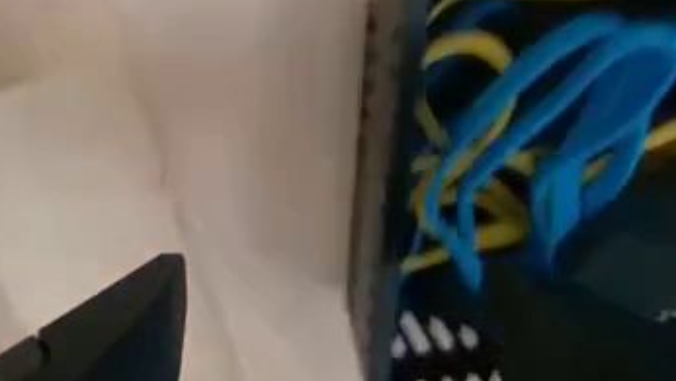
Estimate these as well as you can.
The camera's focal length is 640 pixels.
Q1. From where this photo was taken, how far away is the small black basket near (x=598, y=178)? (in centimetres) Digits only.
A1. 14.9

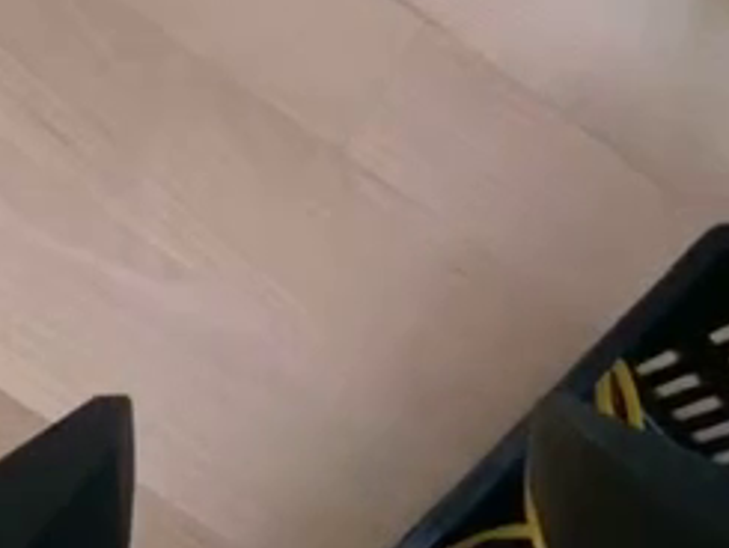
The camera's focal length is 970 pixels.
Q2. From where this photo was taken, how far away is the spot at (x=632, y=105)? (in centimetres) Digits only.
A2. 27.3

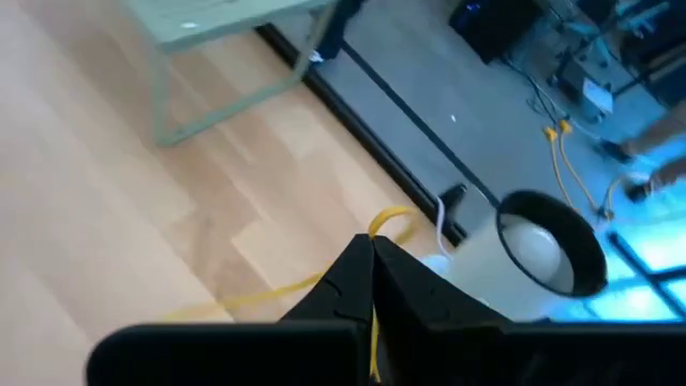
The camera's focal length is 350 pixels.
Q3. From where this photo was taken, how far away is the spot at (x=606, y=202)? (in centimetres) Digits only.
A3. 246.5

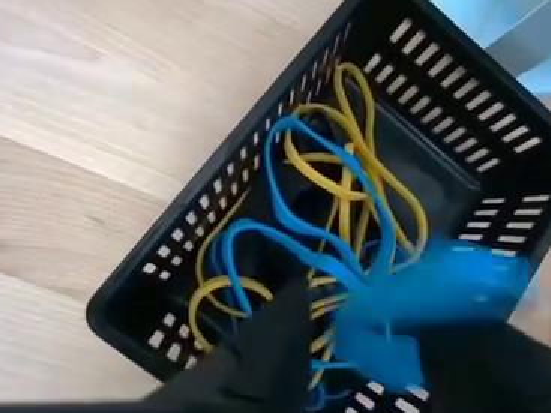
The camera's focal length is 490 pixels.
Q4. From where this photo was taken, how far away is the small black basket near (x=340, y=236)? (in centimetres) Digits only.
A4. 17.7

